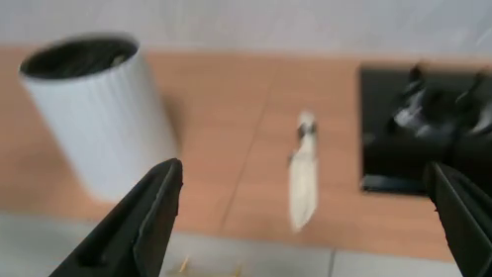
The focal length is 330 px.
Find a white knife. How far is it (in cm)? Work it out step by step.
Pixel: (304, 174)
Edges: (290, 172), (317, 172)
Size in pixels = 317 − 290 = 27 px
Real size ≈ 4.2 cm
Depth = focal length × real size / size in pixels = 330 × 4.2 / 27 = 51.3 cm
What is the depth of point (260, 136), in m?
0.600
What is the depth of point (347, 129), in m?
0.610
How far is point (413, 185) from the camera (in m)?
0.505
